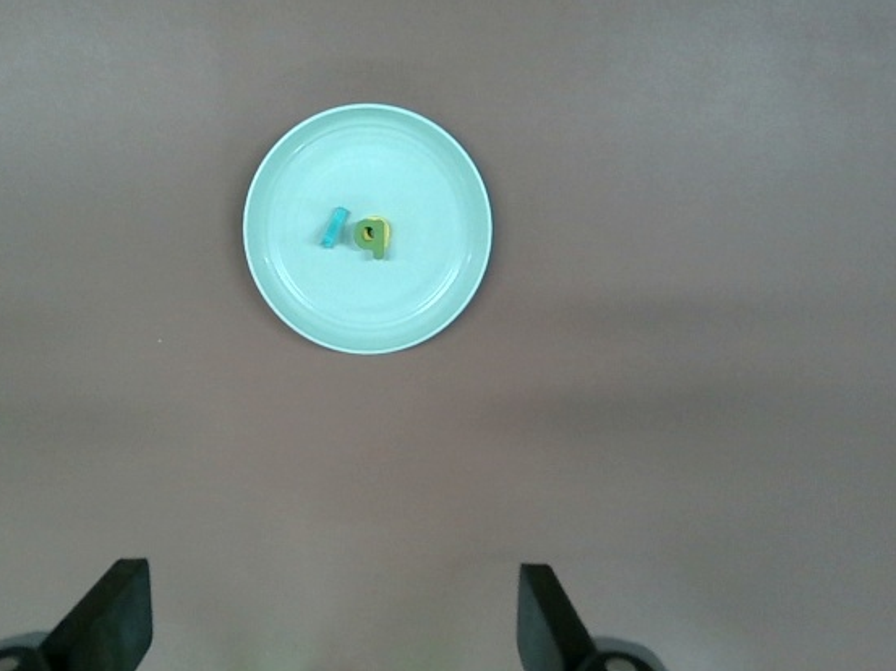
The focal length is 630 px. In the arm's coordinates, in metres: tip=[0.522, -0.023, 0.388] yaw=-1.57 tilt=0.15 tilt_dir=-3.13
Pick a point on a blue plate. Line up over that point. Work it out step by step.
Blue plate: at (368, 159)
Where the gripper would land: (362, 300)
Gap right in the image ≈ 0.007 m
Gap up in the image ≈ 0.116 m
Image right, in the arm's axes = (cos(yaw), sin(yaw)) = (cos(-1.57), sin(-1.57)) = (0.001, -1.000)
Image up, in the arm's axes = (-sin(yaw), cos(yaw)) = (1.000, 0.001)
Move = gap right * image right + gap up * image up = 0.007 * (0.001, -1.000) + 0.116 * (1.000, 0.001) = (0.116, -0.007) m
Goal = tip + move = (0.522, -0.023) + (0.116, -0.007) = (0.638, -0.030) m
Distance to move = sqrt(0.116^2 + (-0.007)^2) = 0.116 m
Already lined up (within 0.02 m)? 0.116 >= 0.02, so no
